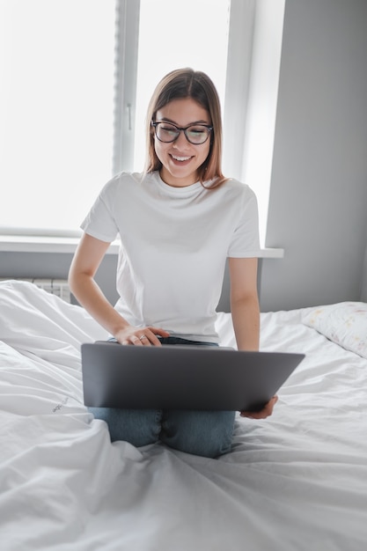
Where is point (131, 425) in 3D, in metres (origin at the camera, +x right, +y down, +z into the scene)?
(-0.10, 0.30, 0.93)

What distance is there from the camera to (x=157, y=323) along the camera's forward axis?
114 centimetres

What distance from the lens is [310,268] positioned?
2258 mm

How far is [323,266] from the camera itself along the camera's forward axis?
227 centimetres

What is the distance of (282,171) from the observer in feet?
6.95

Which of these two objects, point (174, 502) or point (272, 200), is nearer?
point (174, 502)

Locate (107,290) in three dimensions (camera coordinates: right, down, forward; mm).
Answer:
(-356, 72, 2184)

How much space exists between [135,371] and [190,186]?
0.59 meters

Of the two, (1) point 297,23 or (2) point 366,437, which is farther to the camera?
(1) point 297,23

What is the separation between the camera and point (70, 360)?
127cm

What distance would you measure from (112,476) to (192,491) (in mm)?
139

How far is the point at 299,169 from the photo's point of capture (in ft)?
7.02

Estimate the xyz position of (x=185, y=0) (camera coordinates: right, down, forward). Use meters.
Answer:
(0.01, -1.29, 2.17)

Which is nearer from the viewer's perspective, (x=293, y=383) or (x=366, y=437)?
(x=366, y=437)

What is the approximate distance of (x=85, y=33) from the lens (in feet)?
6.91

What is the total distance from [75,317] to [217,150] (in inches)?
29.4

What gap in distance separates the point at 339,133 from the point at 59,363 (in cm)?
166

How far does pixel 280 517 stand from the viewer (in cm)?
71

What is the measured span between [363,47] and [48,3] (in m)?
1.43

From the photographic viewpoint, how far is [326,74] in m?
2.10

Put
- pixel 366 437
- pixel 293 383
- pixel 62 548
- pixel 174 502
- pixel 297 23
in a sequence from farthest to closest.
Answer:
pixel 297 23 > pixel 293 383 > pixel 366 437 > pixel 174 502 > pixel 62 548

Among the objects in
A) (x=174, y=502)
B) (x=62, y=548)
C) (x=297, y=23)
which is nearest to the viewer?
(x=62, y=548)

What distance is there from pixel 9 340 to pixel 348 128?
1765mm
